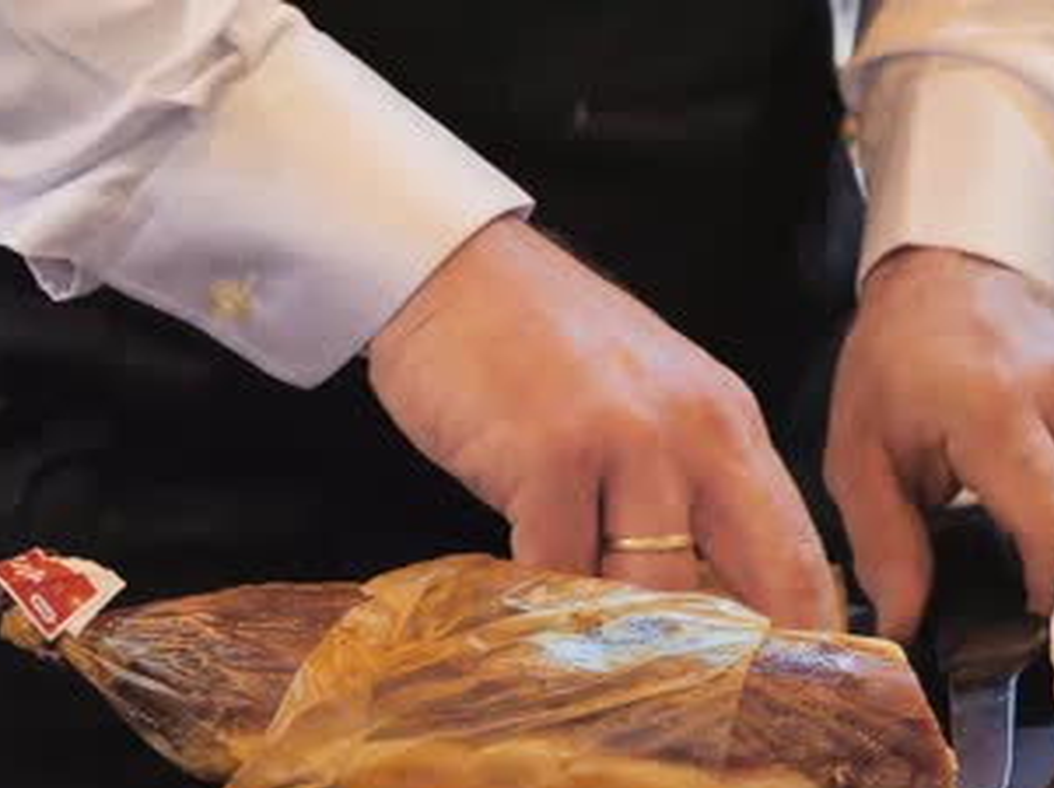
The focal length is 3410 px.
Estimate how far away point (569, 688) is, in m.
1.01
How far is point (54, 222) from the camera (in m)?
1.14
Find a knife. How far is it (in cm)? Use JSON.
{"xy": [982, 656], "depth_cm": 113.0}
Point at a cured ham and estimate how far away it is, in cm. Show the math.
Position in the image: (519, 705)
Opposite edges: (8, 635), (947, 747)
Size in pixels = sqrt((947 - 8)**2 + (747 - 635)**2) = 946 px
Real size ~ 28.0 cm
Depth = focal length * real size / size in pixels = 3410 * 28.0 / 946 = 100.9 cm
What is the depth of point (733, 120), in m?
1.38
